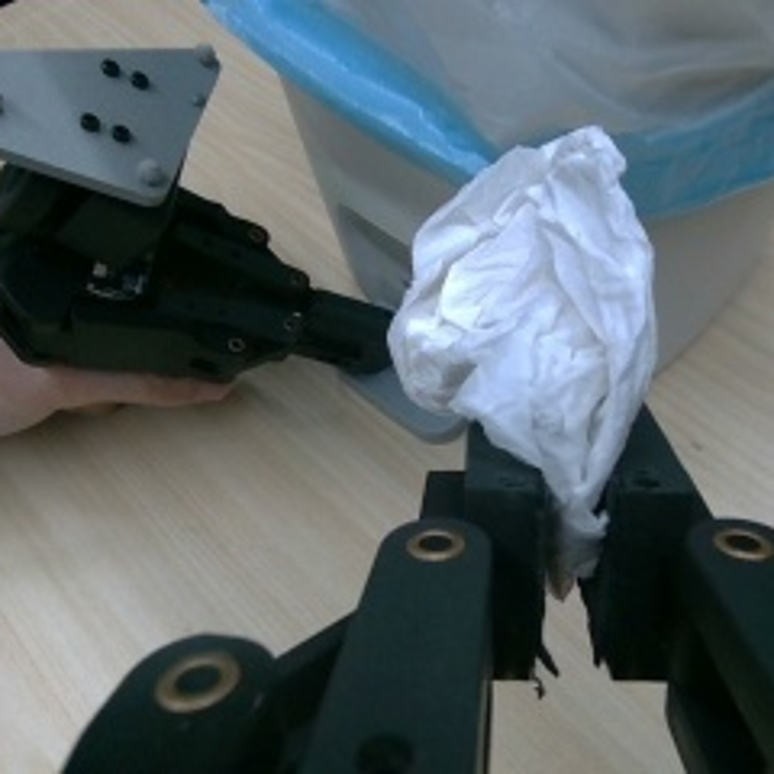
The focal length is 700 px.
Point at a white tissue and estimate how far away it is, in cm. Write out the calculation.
Position in the image: (527, 317)
Edge pixels: (402, 313), (651, 380)
Size in the image = √((651 − 402)² + (380 − 313)²) = 258 px
Physical size ≈ 3.6 cm
Distance from the camera = focal length × physical size ÷ size in the image = 700 × 3.6 ÷ 258 = 9.8 cm
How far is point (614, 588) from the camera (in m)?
0.08
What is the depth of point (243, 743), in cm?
5.1
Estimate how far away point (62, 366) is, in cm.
22.6
